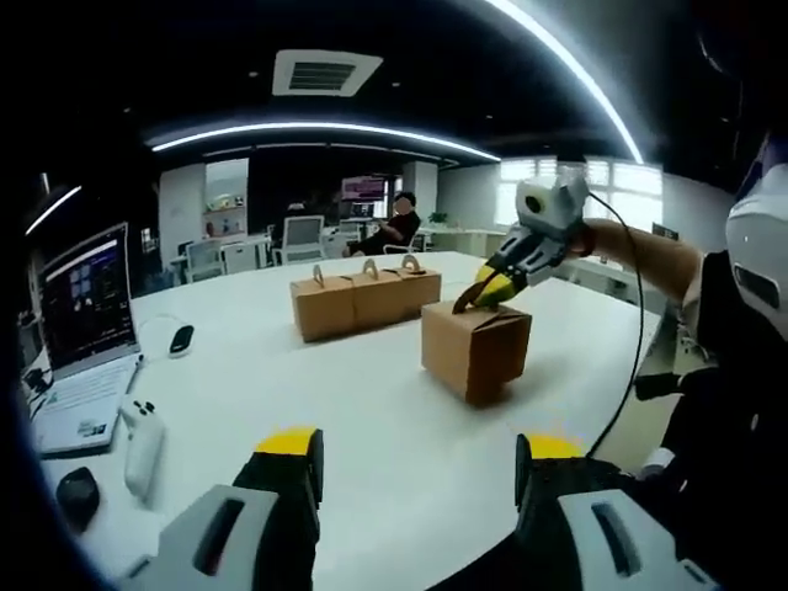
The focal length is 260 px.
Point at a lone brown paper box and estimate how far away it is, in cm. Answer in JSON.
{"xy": [477, 349], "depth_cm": 25.0}
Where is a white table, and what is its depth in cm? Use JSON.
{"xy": [369, 419], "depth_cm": 25.5}
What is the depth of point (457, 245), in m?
4.40
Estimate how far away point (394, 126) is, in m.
3.32
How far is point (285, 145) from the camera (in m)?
3.67
